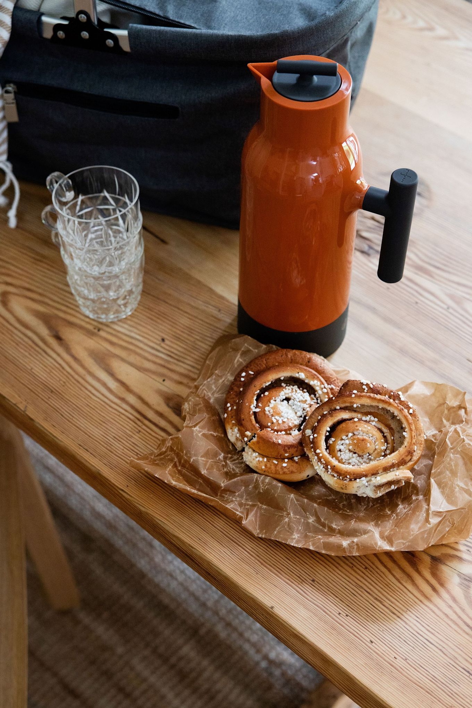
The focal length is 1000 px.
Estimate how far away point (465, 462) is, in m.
0.915
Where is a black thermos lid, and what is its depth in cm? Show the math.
Position in the image: (305, 79)
Edge pixels: (272, 78), (340, 81)
Size in pixels = sqrt((340 - 272)^2 + (81 - 78)^2) = 68 px
Actual size: about 5.8 cm
Depth = focal length * actual size / size in pixels = 1000 * 5.8 / 68 = 85.3 cm
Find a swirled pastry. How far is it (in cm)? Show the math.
Position in the image: (277, 410)
Edge pixels: (260, 471), (294, 350)
Size in pixels = sqrt((294 - 260)^2 + (471 - 350)^2) = 126 px
Actual size: about 11.9 cm
Depth = focal length * actual size / size in pixels = 1000 * 11.9 / 126 = 94.4 cm
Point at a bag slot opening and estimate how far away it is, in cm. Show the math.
Position in the image: (98, 101)
Edge pixels: (15, 89), (178, 114)
Size in pixels = sqrt((178 - 15)^2 + (114 - 89)^2) = 165 px
Actual size: about 17.6 cm
Depth = focal length * actual size / size in pixels = 1000 * 17.6 / 165 = 106.7 cm
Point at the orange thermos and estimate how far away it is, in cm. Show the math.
Position in the image: (308, 207)
Edge pixels: (305, 349), (312, 58)
Size in pixels = sqrt((312 - 305)^2 + (349 - 58)^2) = 291 px
Actual size: about 26.1 cm
Depth = focal length * actual size / size in pixels = 1000 * 26.1 / 291 = 89.7 cm
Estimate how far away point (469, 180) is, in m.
1.192
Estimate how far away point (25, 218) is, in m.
1.159
